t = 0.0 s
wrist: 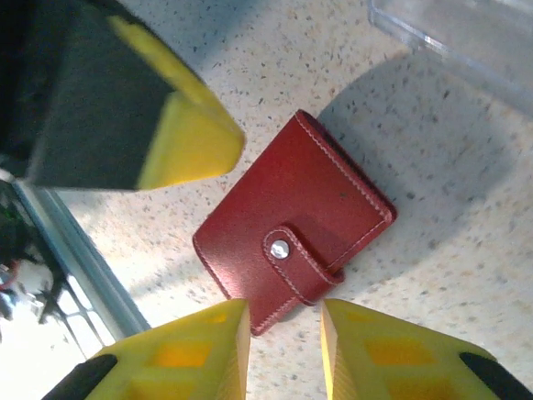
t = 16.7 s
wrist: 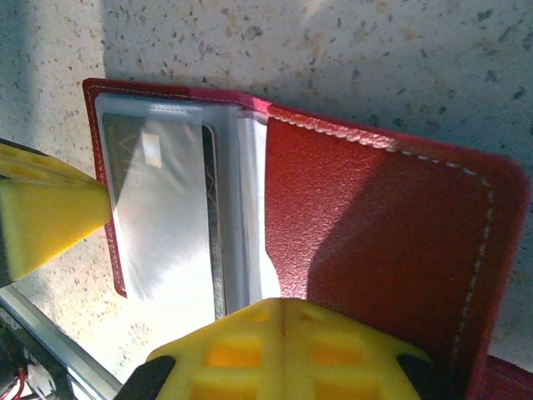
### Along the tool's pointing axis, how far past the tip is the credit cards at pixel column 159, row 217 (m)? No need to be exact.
0.04

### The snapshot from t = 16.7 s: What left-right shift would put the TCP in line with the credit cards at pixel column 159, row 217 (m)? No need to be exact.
left: 0.04

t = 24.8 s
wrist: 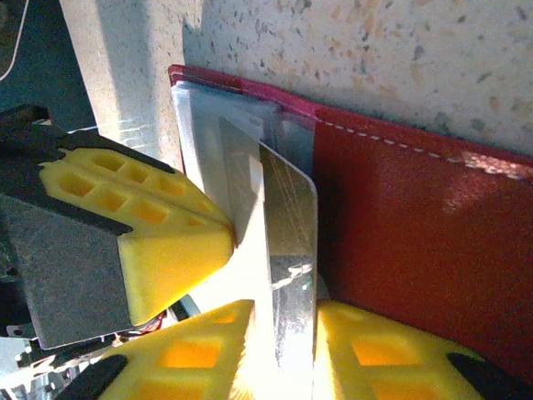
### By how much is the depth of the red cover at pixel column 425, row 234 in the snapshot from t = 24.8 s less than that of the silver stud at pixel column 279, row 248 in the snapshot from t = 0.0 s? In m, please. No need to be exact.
0.11

